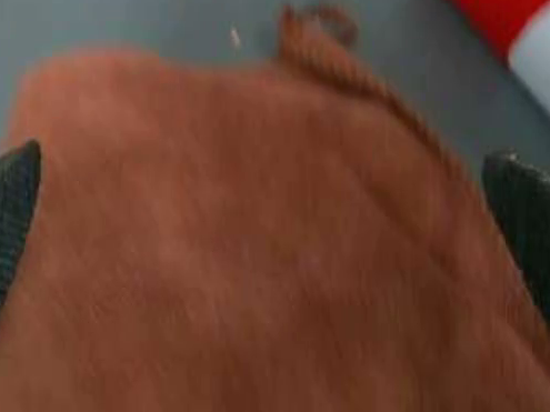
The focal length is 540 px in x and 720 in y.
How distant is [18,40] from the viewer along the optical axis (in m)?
0.221

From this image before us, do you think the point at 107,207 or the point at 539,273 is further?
the point at 107,207

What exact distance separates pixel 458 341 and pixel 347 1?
142 millimetres

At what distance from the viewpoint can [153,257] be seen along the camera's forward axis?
0.161m

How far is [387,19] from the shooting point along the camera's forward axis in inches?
9.83

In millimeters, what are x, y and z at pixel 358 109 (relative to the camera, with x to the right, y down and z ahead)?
(30, -27, 202)

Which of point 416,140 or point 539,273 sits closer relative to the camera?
point 539,273

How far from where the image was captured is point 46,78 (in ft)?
0.642

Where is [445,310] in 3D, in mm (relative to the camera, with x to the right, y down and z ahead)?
(47, 22, 162)

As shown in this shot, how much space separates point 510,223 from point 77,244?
4.55 inches

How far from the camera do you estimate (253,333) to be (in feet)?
0.502

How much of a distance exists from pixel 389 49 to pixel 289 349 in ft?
0.409

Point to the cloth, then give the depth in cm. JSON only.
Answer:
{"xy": [257, 270], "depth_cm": 16.4}

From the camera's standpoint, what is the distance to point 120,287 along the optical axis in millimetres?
154

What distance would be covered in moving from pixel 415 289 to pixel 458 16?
12.9cm

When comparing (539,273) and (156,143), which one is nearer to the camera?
(539,273)

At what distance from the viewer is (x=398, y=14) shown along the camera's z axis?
0.251m

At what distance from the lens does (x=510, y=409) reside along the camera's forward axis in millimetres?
148
